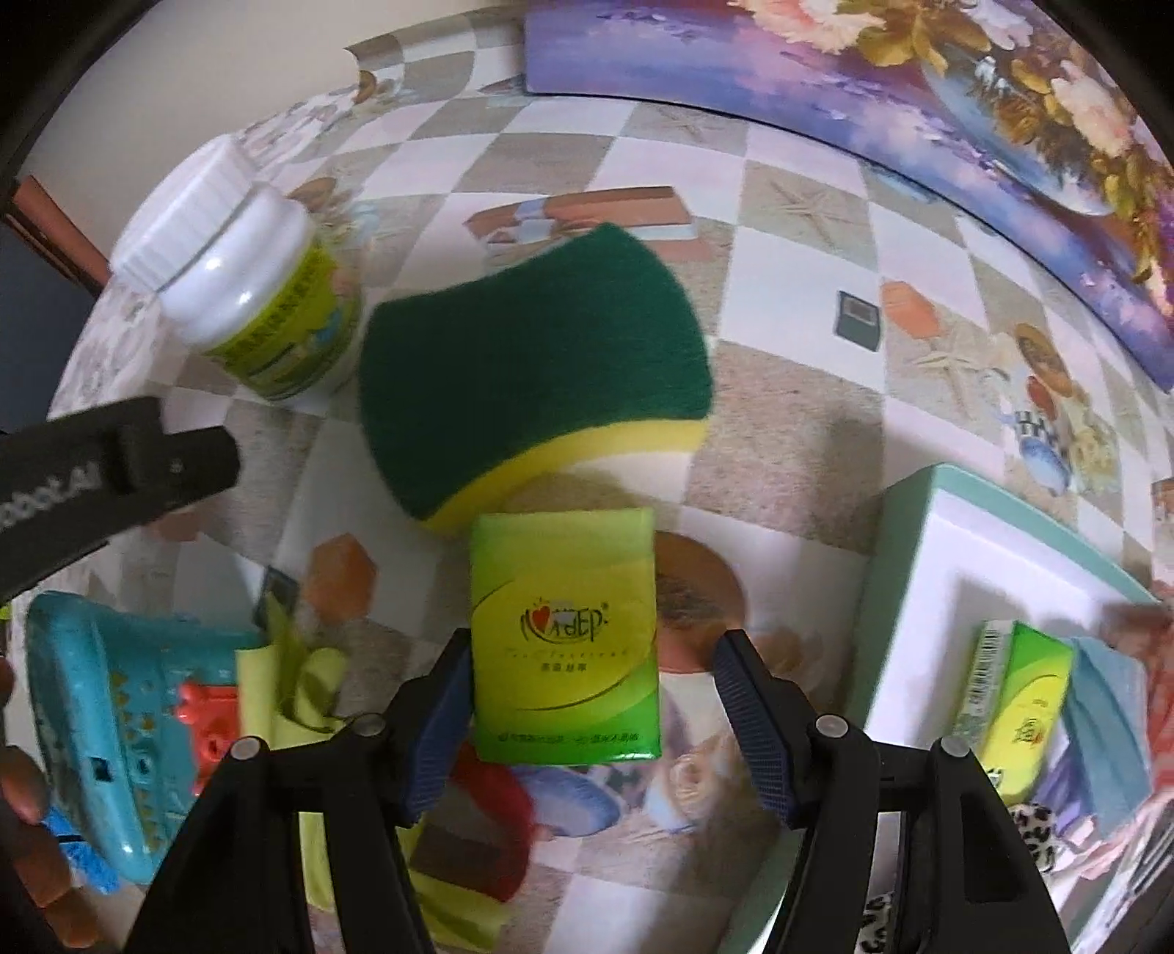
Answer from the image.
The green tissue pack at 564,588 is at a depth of 4in.
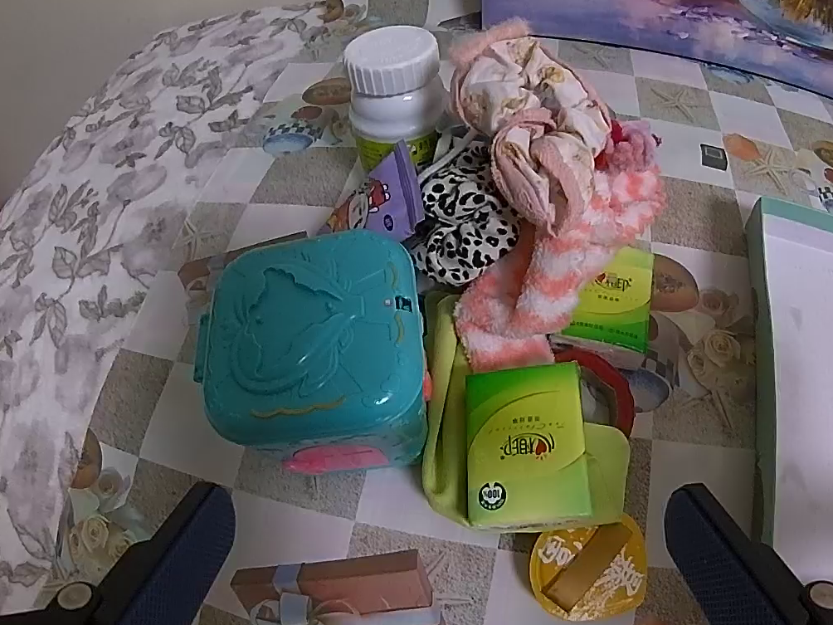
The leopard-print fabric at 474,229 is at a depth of 9in.
